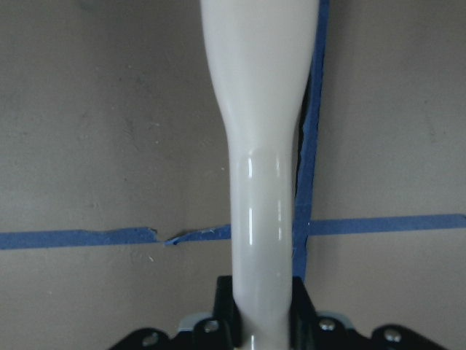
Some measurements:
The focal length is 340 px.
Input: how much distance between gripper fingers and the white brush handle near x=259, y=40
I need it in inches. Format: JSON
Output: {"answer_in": 4.5}
